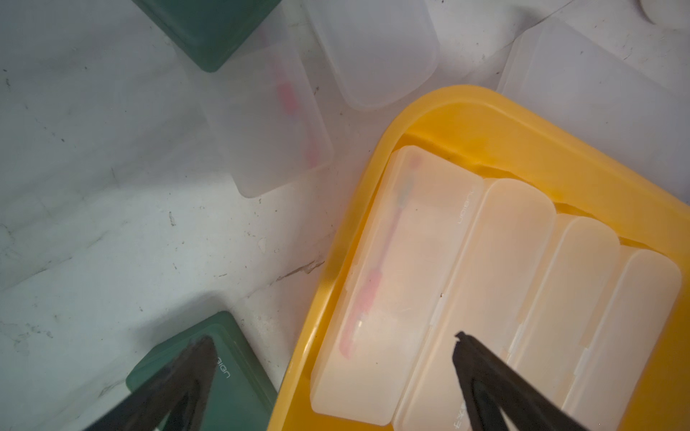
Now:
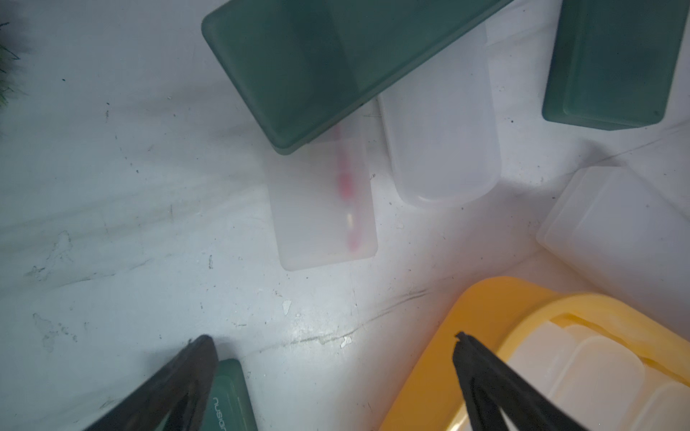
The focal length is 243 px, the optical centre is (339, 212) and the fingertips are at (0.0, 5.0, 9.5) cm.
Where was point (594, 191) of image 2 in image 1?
[531, 49]
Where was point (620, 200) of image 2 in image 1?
[555, 53]
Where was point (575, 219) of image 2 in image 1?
[518, 82]
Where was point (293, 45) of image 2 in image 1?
out of view
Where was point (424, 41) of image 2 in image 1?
out of view
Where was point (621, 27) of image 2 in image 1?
out of view
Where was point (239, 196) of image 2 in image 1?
[184, 142]
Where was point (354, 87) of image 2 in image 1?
out of view
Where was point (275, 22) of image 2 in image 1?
out of view
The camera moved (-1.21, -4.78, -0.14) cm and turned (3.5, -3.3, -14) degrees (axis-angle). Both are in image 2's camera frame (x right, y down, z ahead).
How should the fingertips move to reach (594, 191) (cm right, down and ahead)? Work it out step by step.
Same point in image 1: (531, 49)
Lens distortion: small, but non-square pixels can throw off triangulation
Depth: about 17.2 cm
Right of the camera: about 18.2 cm
Down from the camera: about -1.4 cm
From the fingertips = (right, down, depth) - fingertips = (18.2, -1.4, 17.2) - (0.0, 5.0, 9.5) = (18.2, -6.4, 7.7) cm
Would the fingertips close on that exact spot? no
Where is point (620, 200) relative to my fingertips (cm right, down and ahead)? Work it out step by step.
Same point in image 1: (555, 53)
Lens distortion: small, but non-square pixels can throw off triangulation
Depth: about 17.1 cm
Right of the camera = (x - centre x) * depth / focal length = (620 - 339) * 17.1 / 243 = 19.8 cm
Down from the camera = (y - centre y) * depth / focal length = (200 - 212) * 17.1 / 243 = -0.8 cm
From the fingertips = (right, down, depth) - fingertips = (19.8, -0.8, 17.1) - (0.0, 5.0, 9.5) = (19.8, -5.8, 7.6) cm
Would the fingertips close on that exact spot? no
